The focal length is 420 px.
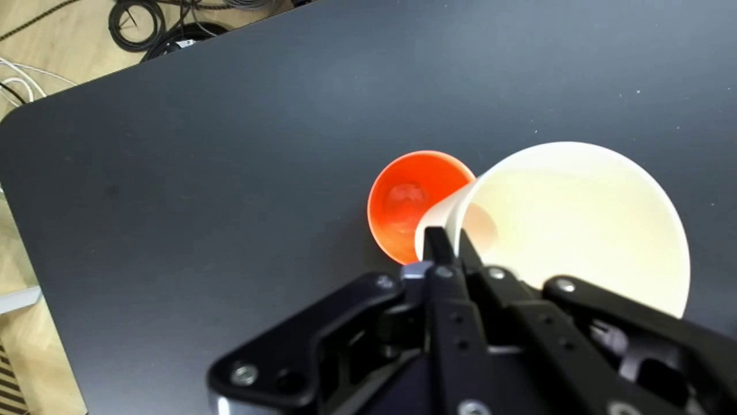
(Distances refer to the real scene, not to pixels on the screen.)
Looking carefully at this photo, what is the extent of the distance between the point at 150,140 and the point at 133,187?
0.178 feet

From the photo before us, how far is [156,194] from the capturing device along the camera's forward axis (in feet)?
1.531

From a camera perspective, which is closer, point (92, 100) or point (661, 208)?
point (661, 208)

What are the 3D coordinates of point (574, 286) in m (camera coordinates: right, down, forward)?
(0.058, 0.022, 0.120)

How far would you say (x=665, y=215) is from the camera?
0.171 metres

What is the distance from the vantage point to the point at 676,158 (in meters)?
0.472

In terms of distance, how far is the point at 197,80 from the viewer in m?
0.462

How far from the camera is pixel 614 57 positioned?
46.8 cm

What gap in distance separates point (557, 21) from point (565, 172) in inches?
13.80

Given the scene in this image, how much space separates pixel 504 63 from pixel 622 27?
13.6 cm

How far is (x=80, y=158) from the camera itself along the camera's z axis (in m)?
0.464

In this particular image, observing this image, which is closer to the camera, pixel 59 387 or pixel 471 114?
pixel 471 114

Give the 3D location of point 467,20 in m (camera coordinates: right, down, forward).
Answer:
(0.107, -0.208, 0.464)

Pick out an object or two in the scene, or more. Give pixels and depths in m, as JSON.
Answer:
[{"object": "red cup", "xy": [403, 198], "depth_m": 0.429}, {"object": "white cup", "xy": [576, 225], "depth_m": 0.208}]

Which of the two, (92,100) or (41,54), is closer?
(92,100)

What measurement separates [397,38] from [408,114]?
0.275ft

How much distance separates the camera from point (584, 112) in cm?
46.9

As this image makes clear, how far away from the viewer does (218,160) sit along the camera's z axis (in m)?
0.466
